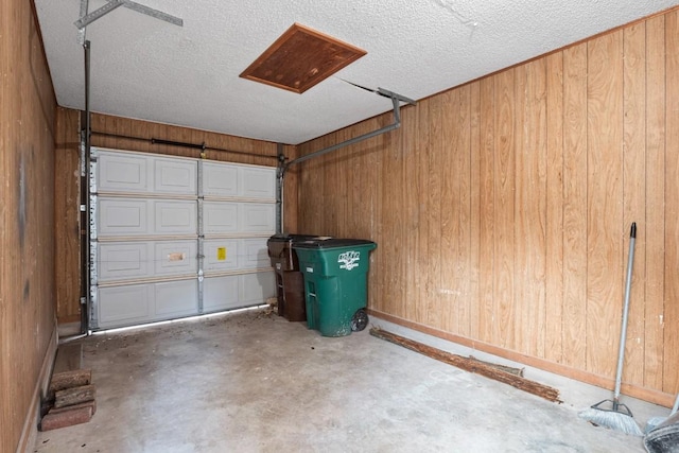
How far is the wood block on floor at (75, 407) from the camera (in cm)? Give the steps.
Edge pixels: (48, 411), (95, 410)
Physical span ~ 32.2 cm
Apparent span = sqrt((95 - 48)**2 + (411 - 410)**2) = 47 px
Focal length ~ 320 px
Depth = focal length * physical span / apparent span = 320 * 32.2 / 47 = 219.2 cm
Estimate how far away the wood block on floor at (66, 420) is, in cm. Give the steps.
Edge pixels: (40, 423), (92, 412)
Physical span ~ 35.1 cm
Apparent span = sqrt((92 - 40)**2 + (423 - 412)**2) = 53 px
Depth = focal length * physical span / apparent span = 320 * 35.1 / 53 = 211.9 cm
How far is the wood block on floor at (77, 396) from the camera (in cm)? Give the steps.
Edge pixels: (54, 400), (95, 391)
Physical span ~ 29.5 cm
Apparent span = sqrt((95 - 54)**2 + (400 - 391)**2) = 42 px
Depth = focal length * physical span / apparent span = 320 * 29.5 / 42 = 224.8 cm
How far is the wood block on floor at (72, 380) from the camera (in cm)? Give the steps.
Edge pixels: (49, 384), (91, 374)
Physical span ~ 32.3 cm
Apparent span = sqrt((91 - 49)**2 + (384 - 374)**2) = 43 px
Depth = focal length * physical span / apparent span = 320 * 32.3 / 43 = 240.4 cm
